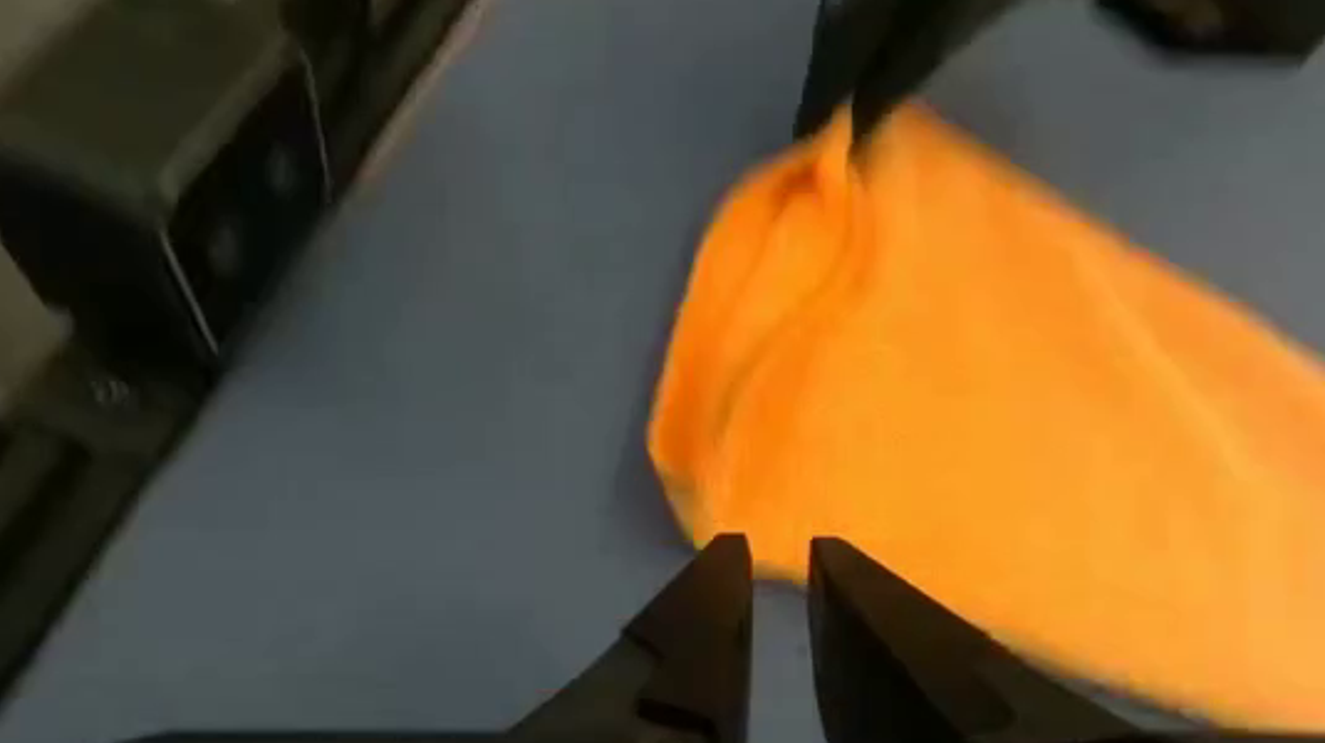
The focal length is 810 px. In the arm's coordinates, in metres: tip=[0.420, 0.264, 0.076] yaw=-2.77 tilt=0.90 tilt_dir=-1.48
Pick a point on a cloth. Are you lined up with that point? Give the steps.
Cloth: at (967, 392)
Spot straight below the gripper: (640, 671)
Offset right in the image ≈ 0.095 m
Offset up in the image ≈ 0.086 m
Image right, in the arm's axes = (cos(yaw), sin(yaw)) = (cos(-2.77), sin(-2.77)) = (-0.932, -0.363)
Image up, in the arm's axes = (-sin(yaw), cos(yaw)) = (0.363, -0.932)
Move = offset right × image right + offset up × image up = 0.095 × (-0.932, -0.363) + 0.086 × (0.363, -0.932) = (-0.057, -0.115) m
Target = tip + move = (0.420, 0.264) + (-0.057, -0.115) = (0.363, 0.149) m
Length of the move = √((-0.057)² + (-0.115)²) = 0.128 m
Lined up (within 0.02 m)? 0.128 ≥ 0.02, so no
